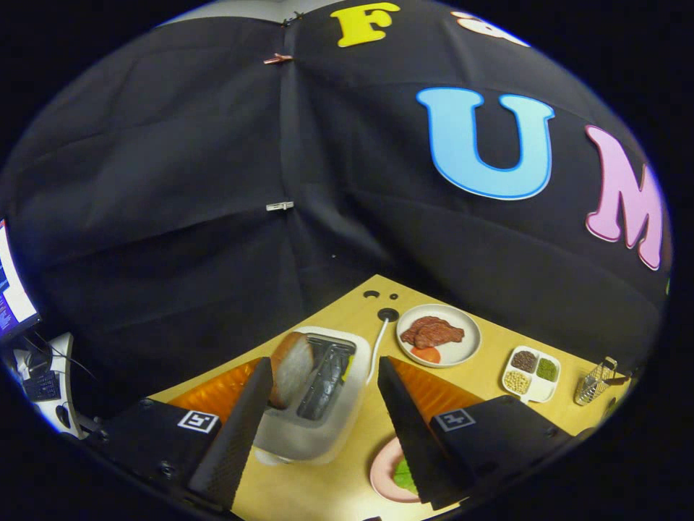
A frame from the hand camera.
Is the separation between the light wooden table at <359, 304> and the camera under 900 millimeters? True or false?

true

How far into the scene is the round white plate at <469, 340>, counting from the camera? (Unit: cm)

46.7 centimeters

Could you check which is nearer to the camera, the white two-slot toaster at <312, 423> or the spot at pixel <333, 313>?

the white two-slot toaster at <312, 423>

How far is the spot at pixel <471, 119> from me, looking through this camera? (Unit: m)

0.384 meters

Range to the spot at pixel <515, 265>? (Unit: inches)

18.4 inches

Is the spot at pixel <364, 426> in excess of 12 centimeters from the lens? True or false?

true

